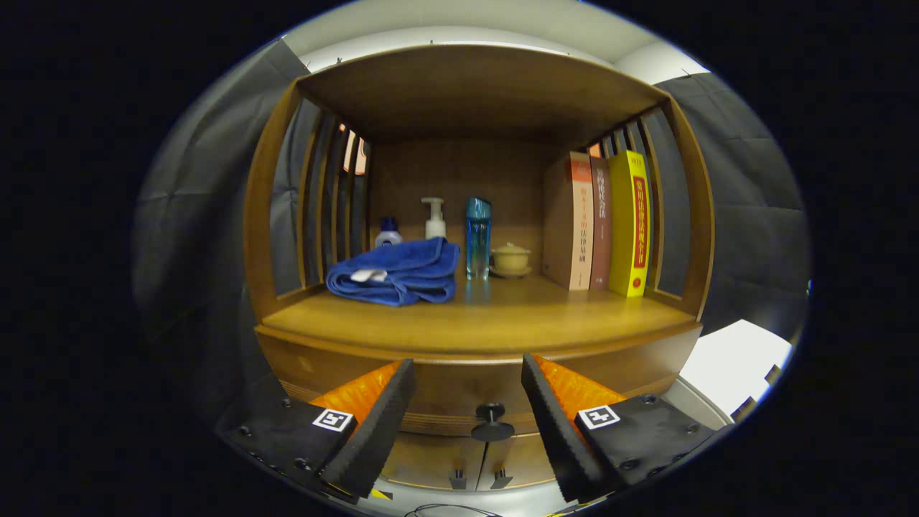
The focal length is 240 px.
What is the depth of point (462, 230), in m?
0.544
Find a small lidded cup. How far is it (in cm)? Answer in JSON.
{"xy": [510, 258], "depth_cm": 46.9}
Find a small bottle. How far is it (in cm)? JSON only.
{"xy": [388, 232], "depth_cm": 50.6}
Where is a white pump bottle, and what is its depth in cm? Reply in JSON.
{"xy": [434, 217], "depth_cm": 50.9}
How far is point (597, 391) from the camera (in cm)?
8.7
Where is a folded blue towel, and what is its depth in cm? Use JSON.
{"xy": [398, 274], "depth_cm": 30.8}
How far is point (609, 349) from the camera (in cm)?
18.0
